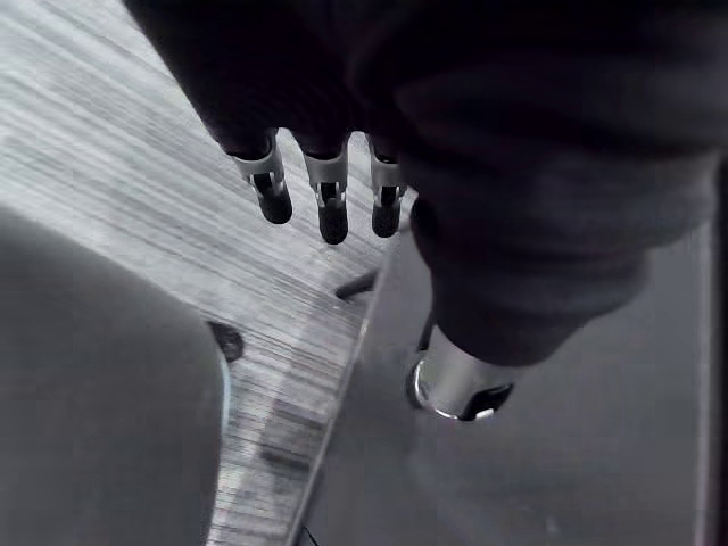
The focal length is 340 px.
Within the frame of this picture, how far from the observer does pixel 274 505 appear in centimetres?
58.4

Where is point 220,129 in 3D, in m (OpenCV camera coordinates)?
(-0.040, -0.041, 0.091)

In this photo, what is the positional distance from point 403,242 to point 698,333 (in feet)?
1.128

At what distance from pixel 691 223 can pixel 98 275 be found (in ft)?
0.736

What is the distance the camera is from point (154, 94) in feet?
1.855

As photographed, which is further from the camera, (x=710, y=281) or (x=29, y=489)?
(x=710, y=281)

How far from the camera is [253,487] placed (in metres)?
0.572

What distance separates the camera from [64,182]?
0.492 m

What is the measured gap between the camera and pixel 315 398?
2.102ft

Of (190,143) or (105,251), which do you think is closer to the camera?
(105,251)

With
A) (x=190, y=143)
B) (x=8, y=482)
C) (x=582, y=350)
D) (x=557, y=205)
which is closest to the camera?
(x=557, y=205)

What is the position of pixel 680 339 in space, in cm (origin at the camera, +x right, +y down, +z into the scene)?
(14.4, 2.5, 16.0)

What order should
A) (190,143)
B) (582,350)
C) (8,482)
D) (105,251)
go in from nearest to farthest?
1. (8,482)
2. (582,350)
3. (105,251)
4. (190,143)

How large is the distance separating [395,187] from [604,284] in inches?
4.26

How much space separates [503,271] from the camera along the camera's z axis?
6.5cm

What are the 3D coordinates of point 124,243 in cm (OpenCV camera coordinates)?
(-37.3, -6.2, 52.1)

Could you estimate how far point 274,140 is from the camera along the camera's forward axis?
0.386 ft

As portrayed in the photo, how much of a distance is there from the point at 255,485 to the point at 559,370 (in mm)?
554

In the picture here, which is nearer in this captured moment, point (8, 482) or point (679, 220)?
point (679, 220)

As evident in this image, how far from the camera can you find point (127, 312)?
0.587ft

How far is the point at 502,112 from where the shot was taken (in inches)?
1.88

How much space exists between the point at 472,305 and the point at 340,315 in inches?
24.40

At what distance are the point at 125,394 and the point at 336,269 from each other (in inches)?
21.32
